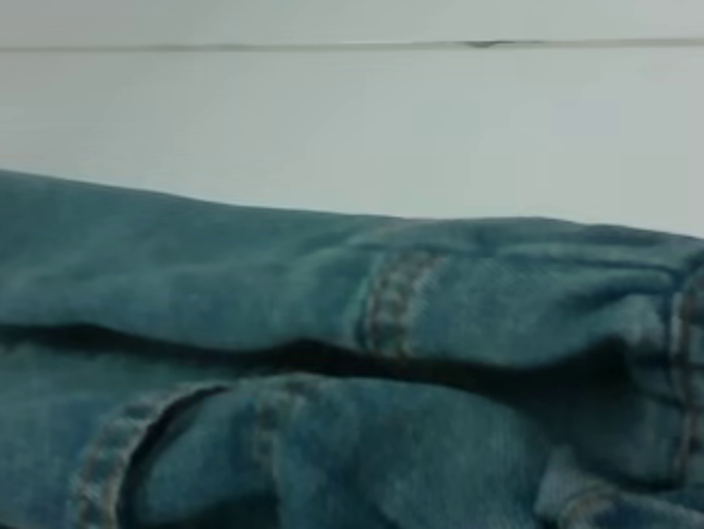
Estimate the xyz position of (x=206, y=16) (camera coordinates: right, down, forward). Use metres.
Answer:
(-0.059, -0.101, 0.533)

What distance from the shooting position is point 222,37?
51.4cm

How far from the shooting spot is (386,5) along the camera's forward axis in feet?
1.626

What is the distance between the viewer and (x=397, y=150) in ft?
1.344

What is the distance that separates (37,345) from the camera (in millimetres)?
356

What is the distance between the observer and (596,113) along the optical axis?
0.395 meters

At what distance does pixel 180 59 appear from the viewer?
50.7 cm

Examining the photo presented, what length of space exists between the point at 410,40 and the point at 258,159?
7.8 cm

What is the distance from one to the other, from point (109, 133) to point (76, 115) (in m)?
0.025

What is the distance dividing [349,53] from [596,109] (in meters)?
0.109

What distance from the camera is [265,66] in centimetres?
48.3

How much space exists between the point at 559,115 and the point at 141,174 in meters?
0.141

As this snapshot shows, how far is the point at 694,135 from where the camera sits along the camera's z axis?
1.220ft

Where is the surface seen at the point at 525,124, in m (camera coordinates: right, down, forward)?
(0.052, -0.042, 0.401)

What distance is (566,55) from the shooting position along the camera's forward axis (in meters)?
0.428

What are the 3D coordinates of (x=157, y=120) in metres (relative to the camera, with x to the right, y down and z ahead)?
(-0.071, -0.052, 0.472)
